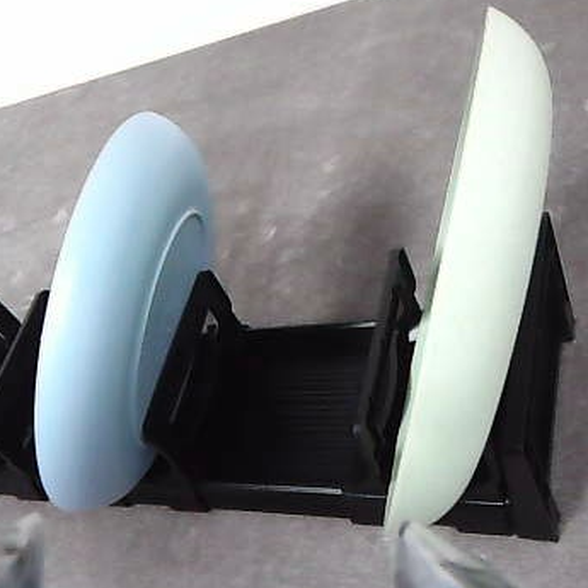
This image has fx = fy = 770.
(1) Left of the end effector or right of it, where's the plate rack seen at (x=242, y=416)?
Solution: right
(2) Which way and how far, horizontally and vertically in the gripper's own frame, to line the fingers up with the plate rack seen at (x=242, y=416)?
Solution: right: 0.5 inches, down: 3.9 inches
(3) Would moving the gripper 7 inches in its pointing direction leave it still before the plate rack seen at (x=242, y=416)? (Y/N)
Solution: Y
